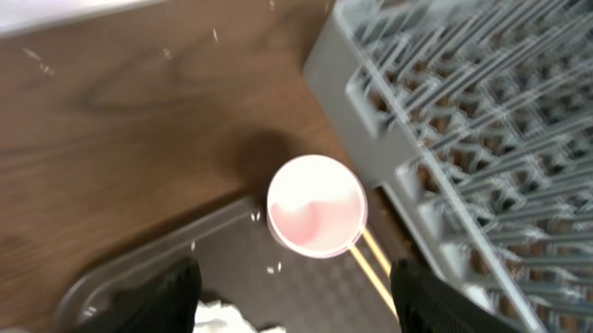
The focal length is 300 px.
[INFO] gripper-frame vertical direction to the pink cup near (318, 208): down
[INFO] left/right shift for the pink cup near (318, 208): right: 1.9 centimeters
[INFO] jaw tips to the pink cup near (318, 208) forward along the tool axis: 16.8 centimeters
